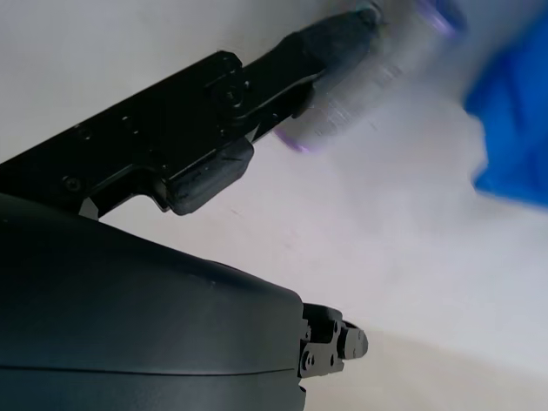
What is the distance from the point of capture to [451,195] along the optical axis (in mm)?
295

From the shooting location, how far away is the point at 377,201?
322 mm

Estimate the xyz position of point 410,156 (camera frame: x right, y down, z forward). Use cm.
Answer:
(11.1, -4.0, 27.6)

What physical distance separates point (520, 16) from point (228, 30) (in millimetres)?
175

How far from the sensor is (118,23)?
253 mm

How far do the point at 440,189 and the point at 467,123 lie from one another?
0.220 feet

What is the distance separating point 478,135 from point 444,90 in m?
0.048

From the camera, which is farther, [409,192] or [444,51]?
[409,192]

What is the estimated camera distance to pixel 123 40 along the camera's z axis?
26.1 cm

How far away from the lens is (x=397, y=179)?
0.297 m

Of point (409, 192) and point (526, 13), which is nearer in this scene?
point (526, 13)

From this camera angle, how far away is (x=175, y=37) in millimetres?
249

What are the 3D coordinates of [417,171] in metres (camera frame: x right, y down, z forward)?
(0.120, -0.029, 0.285)

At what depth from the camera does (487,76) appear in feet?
0.702

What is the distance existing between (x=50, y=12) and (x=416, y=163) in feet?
1.007

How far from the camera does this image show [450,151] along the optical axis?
26.3cm

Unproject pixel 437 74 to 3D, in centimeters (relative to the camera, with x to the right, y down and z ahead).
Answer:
(10.8, -8.6, 22.2)

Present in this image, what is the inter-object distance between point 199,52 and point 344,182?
0.533 feet

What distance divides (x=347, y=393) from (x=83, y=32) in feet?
1.878

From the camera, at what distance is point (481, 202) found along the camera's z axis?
0.293 m
